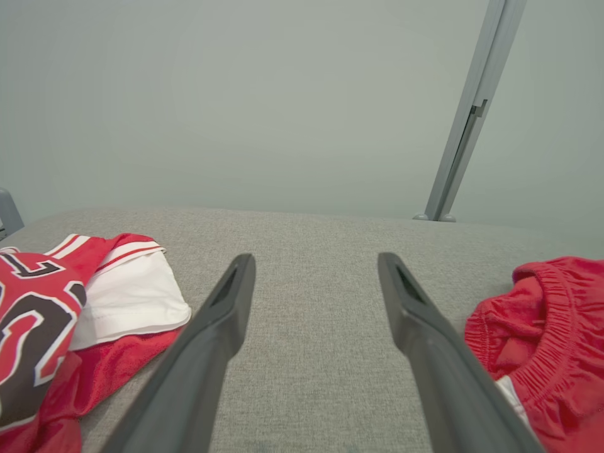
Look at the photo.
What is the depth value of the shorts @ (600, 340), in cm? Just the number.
16.9
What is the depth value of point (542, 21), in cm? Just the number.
53.5
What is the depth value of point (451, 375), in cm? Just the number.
6.1
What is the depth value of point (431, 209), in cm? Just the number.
73.3
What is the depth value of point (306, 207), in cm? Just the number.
72.6
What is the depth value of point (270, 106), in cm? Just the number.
62.0
